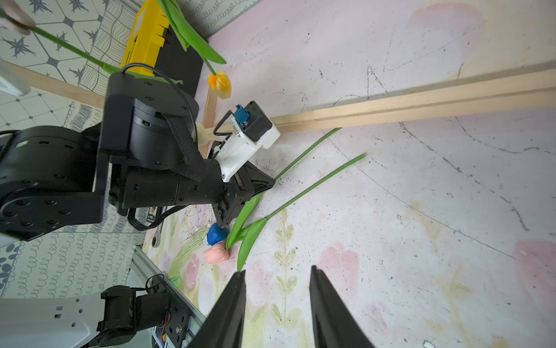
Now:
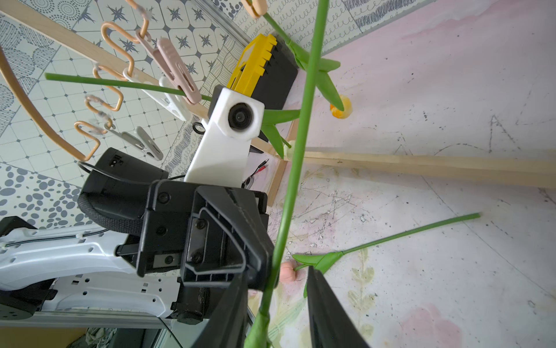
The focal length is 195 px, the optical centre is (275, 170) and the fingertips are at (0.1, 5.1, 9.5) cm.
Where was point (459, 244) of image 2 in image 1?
[352, 184]
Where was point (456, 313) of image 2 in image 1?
[354, 242]
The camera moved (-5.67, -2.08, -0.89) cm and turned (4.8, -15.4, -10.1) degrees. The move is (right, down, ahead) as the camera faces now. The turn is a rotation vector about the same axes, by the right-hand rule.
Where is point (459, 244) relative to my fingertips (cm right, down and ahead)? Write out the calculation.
Same point in image 1: (352, 184)
Lens distortion: small
Corrected for the turn = (352, 184) rotated by (-4.8, 15.4, 10.1) degrees = (417, 225)
Disparity in x = 417 - 459 = -42 px
Pixels from centre = 417 - 275 = 142 px
Depth = (focal length · move right - pixels from centre · move ahead) / disparity = (195 · (-5.67) - 142 · (-0.89)) / (-42) = (-1105.65 - (-126.38)) / (-42) = -979.27 / (-42) = 23.3 cm
Right of the camera ≈ 22.1 cm
Down from the camera ≈ 8.4 cm
From the fingertips = (right, down, depth) - fingertips = (22.1, 8.4, 23.3) - (0.1, 5.1, 9.5) = (22.0, 3.3, 13.8) cm
If I closed now, would that point be between the fingertips? no
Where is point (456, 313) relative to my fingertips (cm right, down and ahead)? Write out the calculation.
Same point in image 1: (354, 242)
Lens distortion: small
Corrected for the turn = (354, 242) rotated by (-4.8, 15.4, 10.1) degrees = (410, 295)
Disparity in x = 410 - 456 = -46 px
Pixels from centre = 410 - 275 = 135 px
Depth = (focal length · move right - pixels from centre · move ahead) / disparity = (195 · (-5.67) - 135 · (-0.89)) / (-46) = (-1105.65 - (-120.15)) / (-46) = -985.5 / (-46) = 21.4 cm
Right of the camera ≈ 20.0 cm
Down from the camera ≈ 14.7 cm
From the fingertips = (right, down, depth) - fingertips = (20.0, 14.7, 21.4) - (0.1, 5.1, 9.5) = (19.9, 9.6, 11.9) cm
If I closed now, would that point be between the fingertips? no
